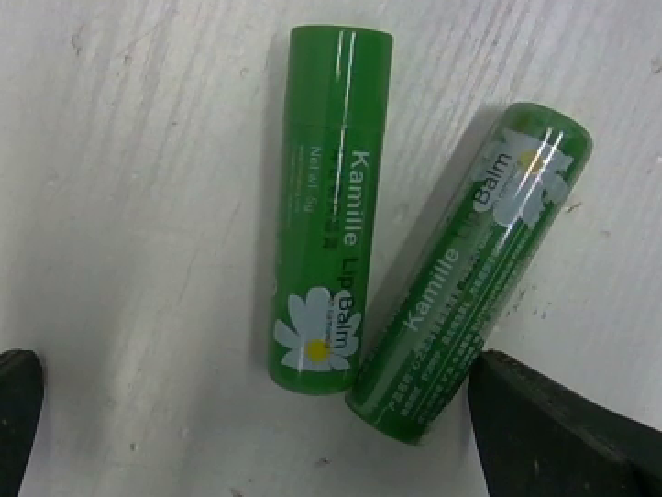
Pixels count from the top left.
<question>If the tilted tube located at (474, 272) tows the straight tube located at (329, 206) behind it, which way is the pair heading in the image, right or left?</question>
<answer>Right</answer>
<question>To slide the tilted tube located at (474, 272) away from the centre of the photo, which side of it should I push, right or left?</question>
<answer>Left</answer>
